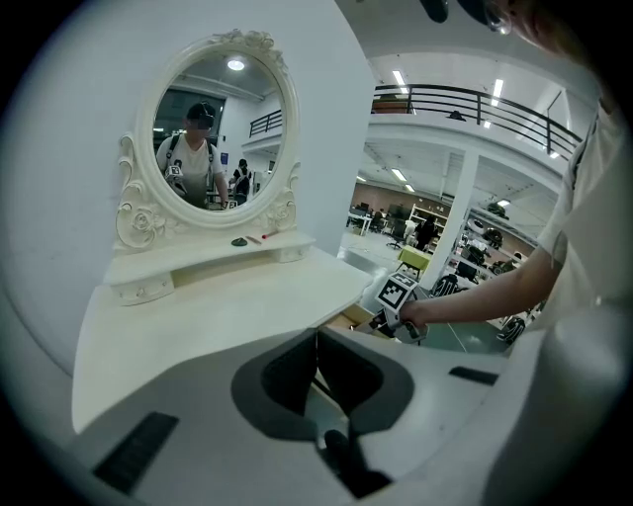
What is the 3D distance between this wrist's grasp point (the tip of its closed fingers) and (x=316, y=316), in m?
0.297

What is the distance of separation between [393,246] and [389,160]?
2.779 metres

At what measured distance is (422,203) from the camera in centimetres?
430.1

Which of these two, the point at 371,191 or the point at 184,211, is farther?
the point at 371,191

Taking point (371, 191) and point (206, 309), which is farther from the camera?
point (371, 191)

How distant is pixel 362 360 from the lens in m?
0.064

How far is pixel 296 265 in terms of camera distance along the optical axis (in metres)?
0.617

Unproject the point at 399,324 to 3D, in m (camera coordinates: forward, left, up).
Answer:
(0.293, -0.193, -0.160)

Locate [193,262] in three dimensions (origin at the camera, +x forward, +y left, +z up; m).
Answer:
(0.341, 0.325, -0.023)

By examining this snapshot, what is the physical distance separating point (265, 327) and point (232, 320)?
0.266 ft

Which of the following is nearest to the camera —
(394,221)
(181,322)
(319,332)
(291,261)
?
(319,332)

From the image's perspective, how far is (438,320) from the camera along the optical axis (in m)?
0.262

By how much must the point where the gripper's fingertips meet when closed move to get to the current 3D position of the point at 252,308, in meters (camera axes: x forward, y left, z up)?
(0.253, 0.167, -0.091)

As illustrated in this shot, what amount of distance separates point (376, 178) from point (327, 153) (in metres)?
4.557

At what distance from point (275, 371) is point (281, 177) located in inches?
24.90

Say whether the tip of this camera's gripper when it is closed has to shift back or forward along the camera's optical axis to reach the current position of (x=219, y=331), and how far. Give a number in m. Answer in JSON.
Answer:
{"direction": "forward", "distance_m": 0.168}

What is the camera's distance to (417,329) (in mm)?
285

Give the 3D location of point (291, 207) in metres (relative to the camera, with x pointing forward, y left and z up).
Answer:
(0.659, 0.101, 0.214)

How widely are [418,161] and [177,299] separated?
4566 mm

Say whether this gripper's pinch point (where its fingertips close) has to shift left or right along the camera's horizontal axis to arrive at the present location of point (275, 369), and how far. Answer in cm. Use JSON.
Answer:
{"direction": "left", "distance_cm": 2.7}

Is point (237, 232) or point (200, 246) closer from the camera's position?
point (200, 246)

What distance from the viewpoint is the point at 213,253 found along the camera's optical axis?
396 mm

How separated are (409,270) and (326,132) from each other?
3593 millimetres

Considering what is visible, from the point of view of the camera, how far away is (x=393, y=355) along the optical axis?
0.062 meters

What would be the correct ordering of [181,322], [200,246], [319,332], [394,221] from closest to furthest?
[319,332]
[181,322]
[200,246]
[394,221]

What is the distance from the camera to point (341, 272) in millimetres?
636

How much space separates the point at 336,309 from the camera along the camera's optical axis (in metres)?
0.424
